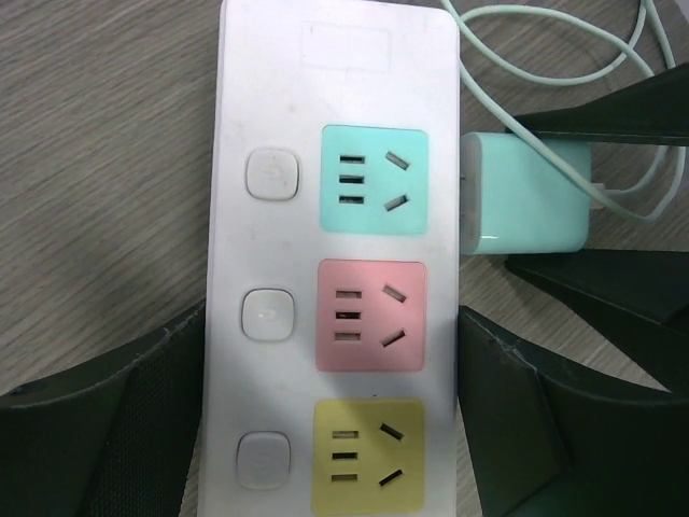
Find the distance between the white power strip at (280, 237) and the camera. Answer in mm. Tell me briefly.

Around 125 mm.

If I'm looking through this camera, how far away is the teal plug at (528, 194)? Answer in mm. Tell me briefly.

138 mm from the camera.

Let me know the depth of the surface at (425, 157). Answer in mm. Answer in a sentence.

I'd estimate 131 mm.

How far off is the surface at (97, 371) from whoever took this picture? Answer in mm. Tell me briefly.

Approximately 85 mm.

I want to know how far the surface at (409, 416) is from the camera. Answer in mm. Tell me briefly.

127 mm, roughly.

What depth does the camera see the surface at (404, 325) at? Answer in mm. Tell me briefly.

Estimated at 128 mm.

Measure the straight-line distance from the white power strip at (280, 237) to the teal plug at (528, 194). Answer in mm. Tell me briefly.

Best guess: 82 mm.

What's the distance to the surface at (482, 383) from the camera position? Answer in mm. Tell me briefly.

Roughly 115 mm.

